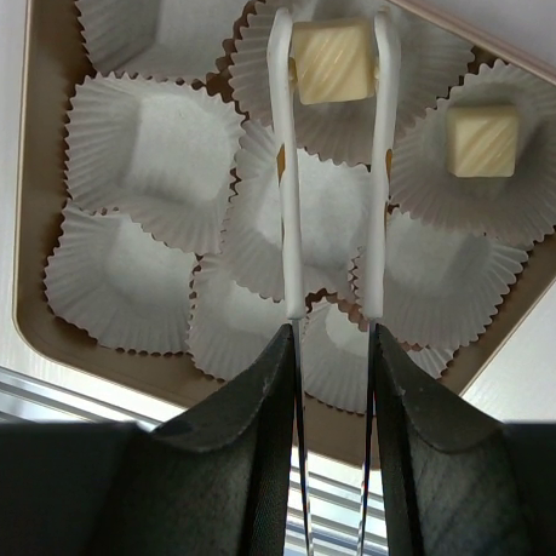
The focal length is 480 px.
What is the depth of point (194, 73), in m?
0.168
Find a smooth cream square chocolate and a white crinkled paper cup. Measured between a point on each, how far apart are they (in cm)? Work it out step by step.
Smooth cream square chocolate: pixel (333, 50), depth ~ 14.2 cm
White crinkled paper cup: pixel (153, 144), depth ~ 20.8 cm
Difference in the image plane ~ 8.1 cm
Depth difference = 20.8 - 14.2 = 6.6 cm
Distance = sqrt(difference in the image plane**2 + depth difference**2) = sqrt(8.1**2 + 6.6**2) = 10.4 cm
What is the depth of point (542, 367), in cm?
25.7
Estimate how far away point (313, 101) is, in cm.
14.8
